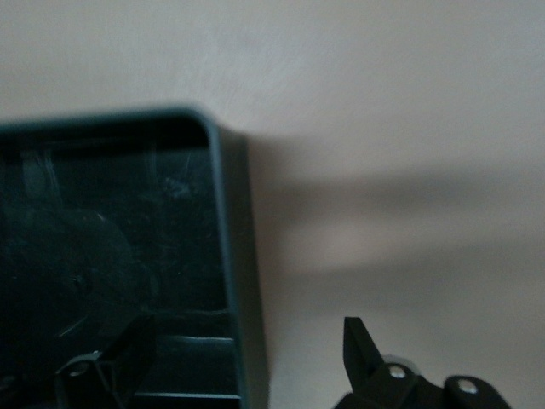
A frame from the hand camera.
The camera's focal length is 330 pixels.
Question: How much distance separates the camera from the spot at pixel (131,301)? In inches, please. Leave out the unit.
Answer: 11

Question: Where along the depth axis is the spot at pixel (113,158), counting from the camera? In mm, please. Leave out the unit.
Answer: 250

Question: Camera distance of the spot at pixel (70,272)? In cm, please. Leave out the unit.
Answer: 27

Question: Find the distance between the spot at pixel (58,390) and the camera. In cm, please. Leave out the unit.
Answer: 10

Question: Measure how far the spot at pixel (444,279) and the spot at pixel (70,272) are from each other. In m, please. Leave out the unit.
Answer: 0.30

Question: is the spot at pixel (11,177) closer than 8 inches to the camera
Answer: No

